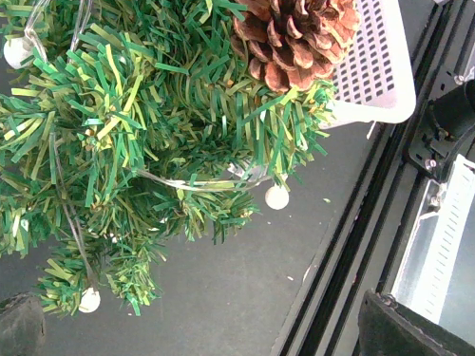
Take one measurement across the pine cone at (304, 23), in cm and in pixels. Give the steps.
Real size ~ 4.1 cm
Endpoints: (234, 23), (359, 23)
Apparent size = 359 - 234 = 125 px
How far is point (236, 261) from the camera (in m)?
0.383
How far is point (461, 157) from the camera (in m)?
0.531
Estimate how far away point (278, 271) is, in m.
0.393
